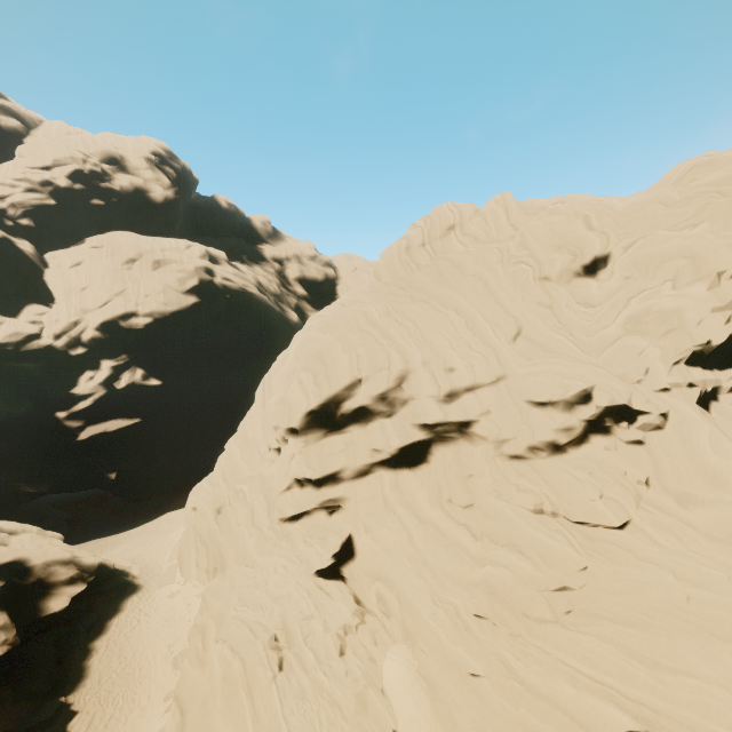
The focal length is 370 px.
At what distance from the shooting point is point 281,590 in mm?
21125

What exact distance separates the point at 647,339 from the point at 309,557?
973 inches

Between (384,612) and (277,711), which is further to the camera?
(384,612)

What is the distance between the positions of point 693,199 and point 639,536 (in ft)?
70.1

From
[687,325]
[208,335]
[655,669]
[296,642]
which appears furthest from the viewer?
[208,335]

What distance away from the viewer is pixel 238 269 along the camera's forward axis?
71.9 metres

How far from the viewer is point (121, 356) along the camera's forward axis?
52781 mm

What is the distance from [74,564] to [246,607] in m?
17.3

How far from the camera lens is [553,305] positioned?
26.9 meters

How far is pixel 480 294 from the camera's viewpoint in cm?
2866

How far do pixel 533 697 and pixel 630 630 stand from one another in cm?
480

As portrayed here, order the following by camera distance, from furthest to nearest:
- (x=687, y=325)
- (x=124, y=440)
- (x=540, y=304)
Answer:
(x=124, y=440)
(x=540, y=304)
(x=687, y=325)

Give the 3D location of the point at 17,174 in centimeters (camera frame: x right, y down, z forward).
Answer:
(-5466, -3006, 5744)

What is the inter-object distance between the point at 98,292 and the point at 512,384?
5884 cm

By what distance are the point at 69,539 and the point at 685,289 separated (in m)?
65.0

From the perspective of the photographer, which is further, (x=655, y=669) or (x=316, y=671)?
(x=316, y=671)

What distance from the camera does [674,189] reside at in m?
25.6

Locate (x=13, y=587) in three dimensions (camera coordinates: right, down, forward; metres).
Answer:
(-22.99, 14.42, 23.84)

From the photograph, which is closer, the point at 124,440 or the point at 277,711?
the point at 277,711

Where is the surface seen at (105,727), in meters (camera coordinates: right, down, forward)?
(-13.75, 19.13, 19.34)

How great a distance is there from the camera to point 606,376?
2123 cm

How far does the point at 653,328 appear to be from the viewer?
824 inches

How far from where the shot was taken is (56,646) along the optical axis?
2389 centimetres
